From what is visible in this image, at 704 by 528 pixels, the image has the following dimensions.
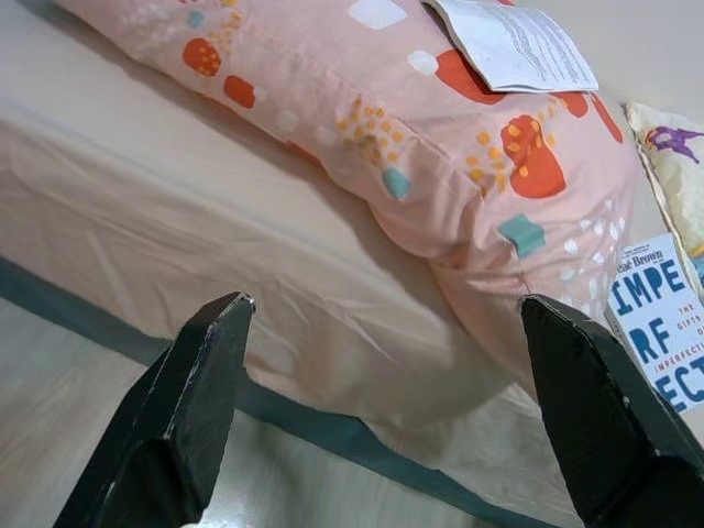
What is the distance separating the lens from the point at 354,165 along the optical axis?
0.377 meters

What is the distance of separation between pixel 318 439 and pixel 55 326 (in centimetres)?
44.0

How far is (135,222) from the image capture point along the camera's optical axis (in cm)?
40.2

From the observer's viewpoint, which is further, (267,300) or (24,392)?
(24,392)

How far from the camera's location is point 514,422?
1.532ft

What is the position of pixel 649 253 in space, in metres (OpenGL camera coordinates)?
(0.408, 0.007, -0.604)

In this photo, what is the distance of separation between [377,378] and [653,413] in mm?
413

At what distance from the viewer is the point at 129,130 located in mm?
401

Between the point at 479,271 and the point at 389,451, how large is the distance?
0.418 metres

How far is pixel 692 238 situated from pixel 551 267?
0.691 m

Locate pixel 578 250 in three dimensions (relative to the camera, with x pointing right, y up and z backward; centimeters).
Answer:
(17.7, 0.7, -34.8)

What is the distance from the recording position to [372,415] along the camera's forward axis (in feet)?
1.721

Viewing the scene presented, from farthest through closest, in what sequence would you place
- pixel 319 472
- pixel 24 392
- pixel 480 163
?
pixel 319 472, pixel 24 392, pixel 480 163

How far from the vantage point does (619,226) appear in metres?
0.392

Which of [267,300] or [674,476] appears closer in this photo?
[674,476]

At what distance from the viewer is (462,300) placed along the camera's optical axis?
391 mm

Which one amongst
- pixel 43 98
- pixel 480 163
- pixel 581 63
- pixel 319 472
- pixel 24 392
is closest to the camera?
pixel 480 163

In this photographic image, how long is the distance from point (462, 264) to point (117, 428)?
1.027ft

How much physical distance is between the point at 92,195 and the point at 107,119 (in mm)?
70

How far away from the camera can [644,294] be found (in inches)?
22.69

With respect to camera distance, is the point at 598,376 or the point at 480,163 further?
the point at 480,163

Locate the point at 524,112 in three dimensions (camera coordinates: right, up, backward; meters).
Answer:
(0.142, 0.121, -0.367)

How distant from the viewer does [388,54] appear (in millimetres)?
365
